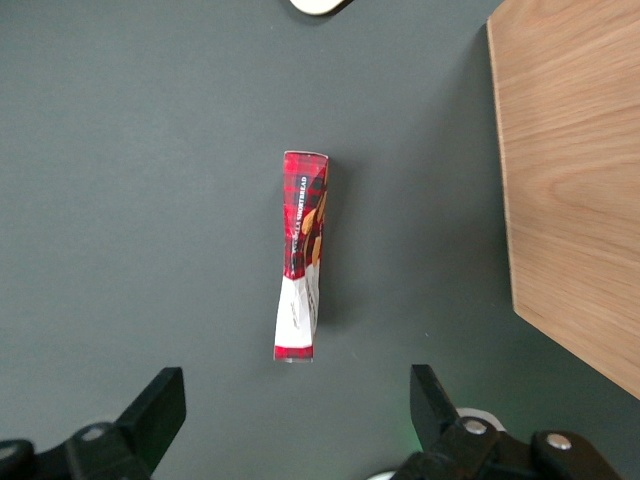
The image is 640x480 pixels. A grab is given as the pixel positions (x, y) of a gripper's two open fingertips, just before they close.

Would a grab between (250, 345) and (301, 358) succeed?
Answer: No

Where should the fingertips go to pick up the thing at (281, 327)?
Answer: [[264, 250], [330, 254]]

